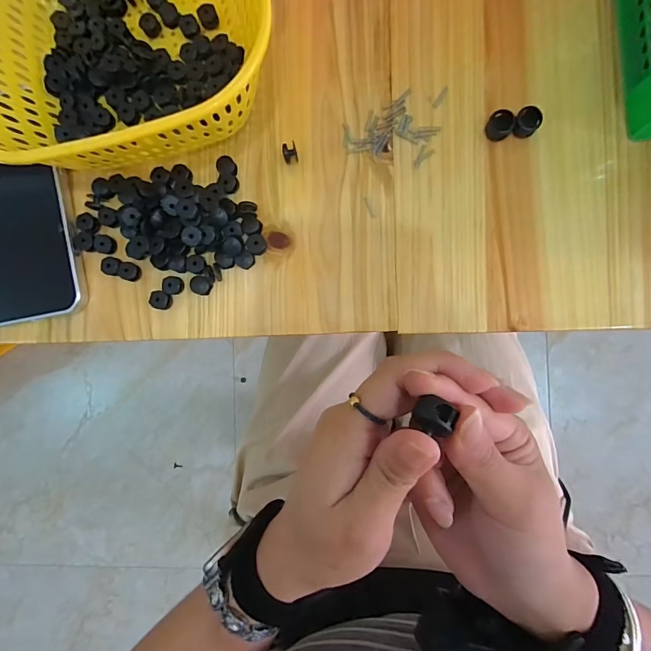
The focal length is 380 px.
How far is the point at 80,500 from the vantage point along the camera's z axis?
3.439ft

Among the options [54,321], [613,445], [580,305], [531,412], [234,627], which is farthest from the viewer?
[613,445]

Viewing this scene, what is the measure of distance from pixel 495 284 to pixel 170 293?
0.229 metres

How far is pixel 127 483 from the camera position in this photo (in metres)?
1.040

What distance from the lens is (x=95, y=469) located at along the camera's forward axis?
105.1 centimetres

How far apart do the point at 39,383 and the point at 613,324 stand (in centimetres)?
132.8

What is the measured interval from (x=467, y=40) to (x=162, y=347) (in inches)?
37.86

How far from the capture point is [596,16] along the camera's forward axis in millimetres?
266

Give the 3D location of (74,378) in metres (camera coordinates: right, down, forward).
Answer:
(-0.715, 0.152, 1.073)

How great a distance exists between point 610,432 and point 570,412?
0.104 m

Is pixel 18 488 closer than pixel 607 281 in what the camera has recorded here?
No

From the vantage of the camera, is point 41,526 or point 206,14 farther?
point 41,526

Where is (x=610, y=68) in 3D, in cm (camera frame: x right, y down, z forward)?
(19.2, -17.3, 26.4)

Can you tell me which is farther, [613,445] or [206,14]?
[613,445]

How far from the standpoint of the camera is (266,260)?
27.7 centimetres

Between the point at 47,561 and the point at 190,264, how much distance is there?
124.7 cm

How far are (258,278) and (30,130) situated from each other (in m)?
0.177

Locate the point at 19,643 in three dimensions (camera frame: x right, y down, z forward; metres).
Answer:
(-0.890, 0.927, 1.068)

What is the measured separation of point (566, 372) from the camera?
980 mm

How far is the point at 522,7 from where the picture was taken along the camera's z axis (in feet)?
0.889

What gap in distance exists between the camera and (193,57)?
0.894 ft

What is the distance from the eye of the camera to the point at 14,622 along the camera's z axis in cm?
106.3

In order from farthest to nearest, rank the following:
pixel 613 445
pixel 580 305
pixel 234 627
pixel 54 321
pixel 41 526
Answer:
pixel 41 526 → pixel 613 445 → pixel 54 321 → pixel 580 305 → pixel 234 627
